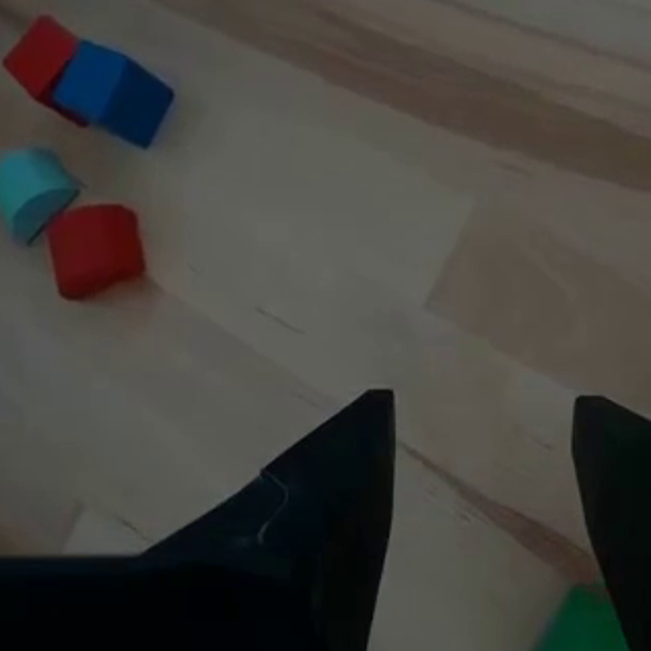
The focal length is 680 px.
<question>Width of the red block at (95, 244) please. Report lengths in mm.</question>
<answer>34</answer>
<question>How wide does the blue cube at (108, 91) measure? Report lengths in mm.</question>
<answer>29</answer>
